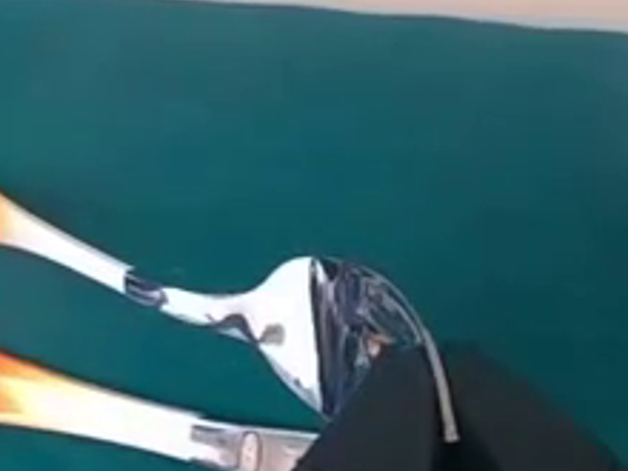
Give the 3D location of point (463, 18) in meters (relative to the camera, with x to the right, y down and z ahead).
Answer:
(0.027, -0.039, 0.166)

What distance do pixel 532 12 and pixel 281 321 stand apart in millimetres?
74

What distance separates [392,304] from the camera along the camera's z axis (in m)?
0.167

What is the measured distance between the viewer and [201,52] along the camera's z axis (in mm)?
192

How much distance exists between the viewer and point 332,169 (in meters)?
0.175

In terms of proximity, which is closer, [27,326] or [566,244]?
[566,244]

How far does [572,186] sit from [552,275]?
0.050 ft

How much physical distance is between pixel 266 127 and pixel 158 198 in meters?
0.030

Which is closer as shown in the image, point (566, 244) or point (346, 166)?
point (566, 244)

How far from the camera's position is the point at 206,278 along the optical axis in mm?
190

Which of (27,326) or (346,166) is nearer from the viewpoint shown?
(346,166)

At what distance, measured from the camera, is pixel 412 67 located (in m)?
0.167

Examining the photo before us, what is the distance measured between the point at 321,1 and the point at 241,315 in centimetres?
6.4

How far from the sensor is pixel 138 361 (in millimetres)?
199

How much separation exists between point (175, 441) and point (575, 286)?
3.54 inches

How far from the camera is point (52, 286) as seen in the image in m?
0.212

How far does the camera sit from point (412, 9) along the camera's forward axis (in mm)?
172

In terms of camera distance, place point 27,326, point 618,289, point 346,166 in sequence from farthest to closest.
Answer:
point 27,326 → point 346,166 → point 618,289

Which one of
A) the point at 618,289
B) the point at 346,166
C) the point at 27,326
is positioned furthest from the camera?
the point at 27,326

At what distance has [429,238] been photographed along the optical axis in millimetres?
165

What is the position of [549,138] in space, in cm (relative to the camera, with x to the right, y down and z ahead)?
(3.9, -1.6, 15.4)

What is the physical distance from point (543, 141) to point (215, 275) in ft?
0.237

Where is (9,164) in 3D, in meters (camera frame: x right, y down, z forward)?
(-0.071, -0.017, 0.218)
